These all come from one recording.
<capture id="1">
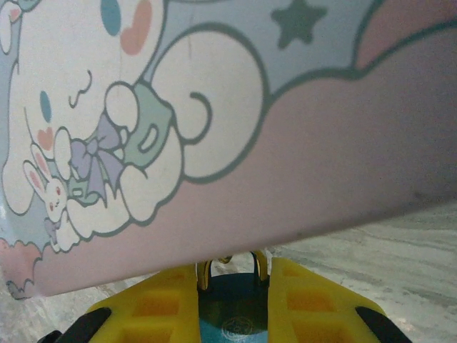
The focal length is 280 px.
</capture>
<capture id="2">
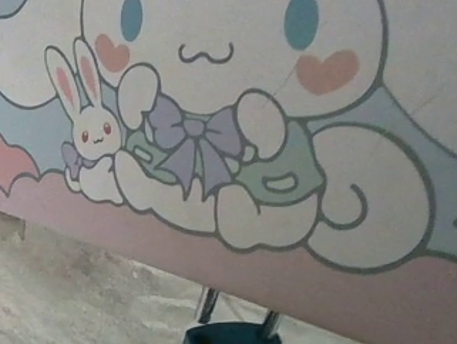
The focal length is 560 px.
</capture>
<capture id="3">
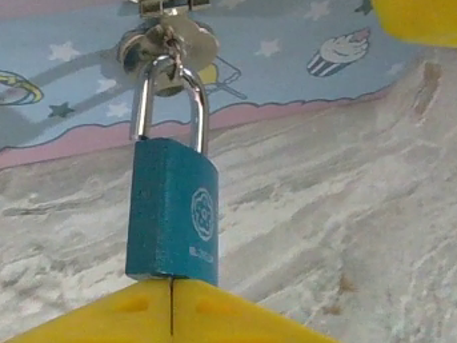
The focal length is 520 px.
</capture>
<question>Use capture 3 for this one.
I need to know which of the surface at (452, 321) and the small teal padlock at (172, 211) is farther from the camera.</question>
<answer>The surface at (452, 321)</answer>
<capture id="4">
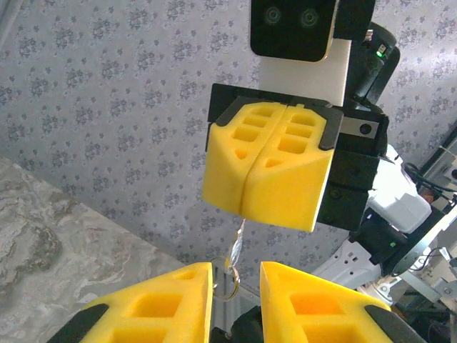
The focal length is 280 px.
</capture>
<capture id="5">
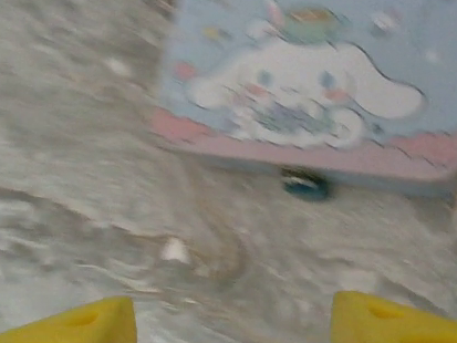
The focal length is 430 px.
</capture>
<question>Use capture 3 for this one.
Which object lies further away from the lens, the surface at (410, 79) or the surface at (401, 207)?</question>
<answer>The surface at (410, 79)</answer>
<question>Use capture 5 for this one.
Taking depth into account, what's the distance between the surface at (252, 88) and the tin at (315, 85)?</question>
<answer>3.6 cm</answer>
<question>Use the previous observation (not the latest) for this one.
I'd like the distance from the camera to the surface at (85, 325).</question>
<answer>5.7 cm</answer>
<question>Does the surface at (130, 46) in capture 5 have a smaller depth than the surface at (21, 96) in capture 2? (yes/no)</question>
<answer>No</answer>
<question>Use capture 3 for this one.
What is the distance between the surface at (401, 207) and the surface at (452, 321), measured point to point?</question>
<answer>3.2 cm</answer>
